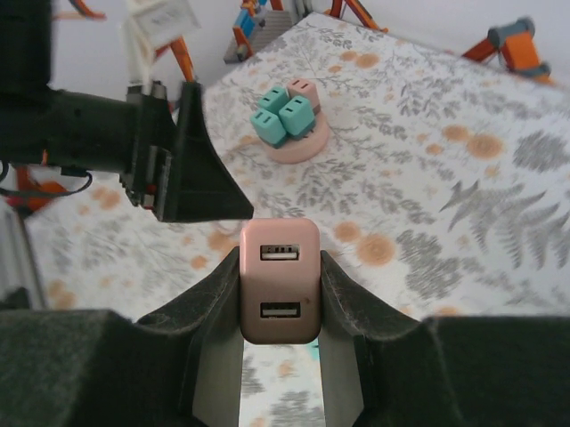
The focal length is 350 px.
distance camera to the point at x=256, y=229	11.3cm
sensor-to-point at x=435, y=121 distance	48.1cm
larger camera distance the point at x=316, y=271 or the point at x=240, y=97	the point at x=240, y=97
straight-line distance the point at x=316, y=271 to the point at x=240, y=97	59.4cm
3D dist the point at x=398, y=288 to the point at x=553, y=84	37.0cm
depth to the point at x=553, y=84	47.4cm
